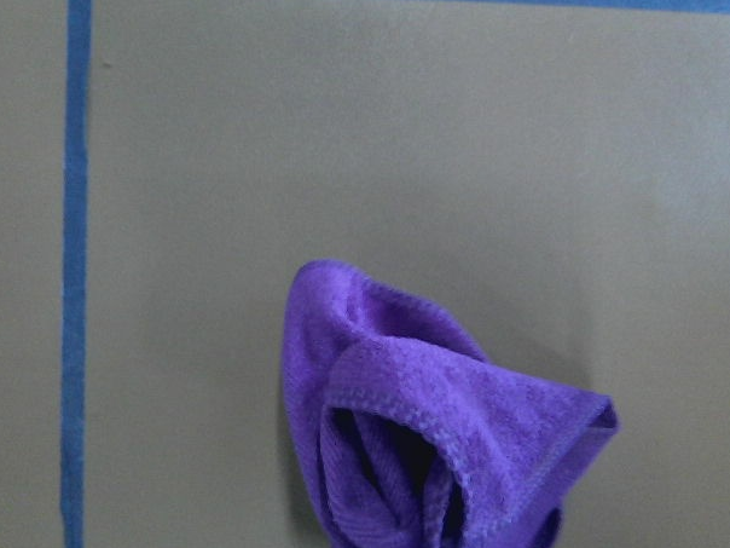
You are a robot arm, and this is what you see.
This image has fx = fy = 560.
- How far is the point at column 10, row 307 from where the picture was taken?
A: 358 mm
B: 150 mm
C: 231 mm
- C
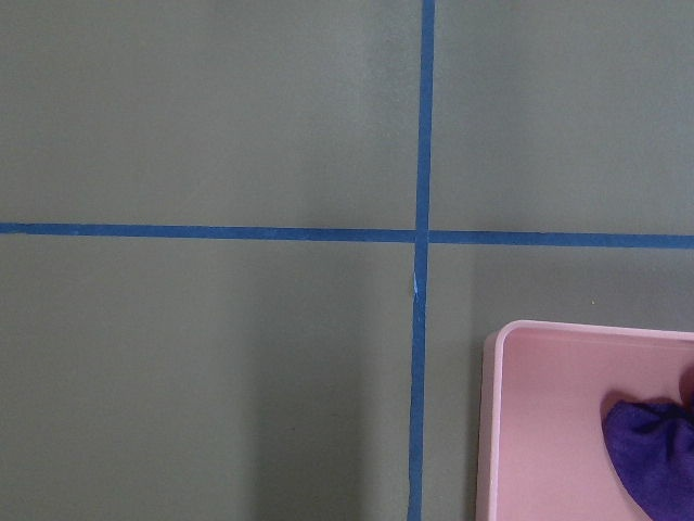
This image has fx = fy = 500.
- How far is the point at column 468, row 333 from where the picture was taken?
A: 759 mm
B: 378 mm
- B
